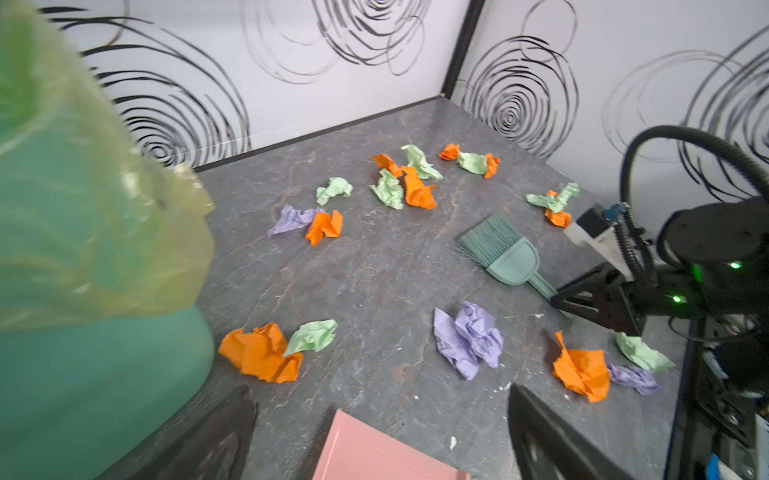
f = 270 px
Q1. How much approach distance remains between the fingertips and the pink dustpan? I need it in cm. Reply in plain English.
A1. It's 9.0 cm.

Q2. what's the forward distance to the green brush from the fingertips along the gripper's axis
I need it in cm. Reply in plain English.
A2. About 35.9 cm, forward only.

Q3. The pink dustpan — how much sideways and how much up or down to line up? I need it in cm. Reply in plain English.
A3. You'd go 1.7 cm to the left and 20.6 cm down.

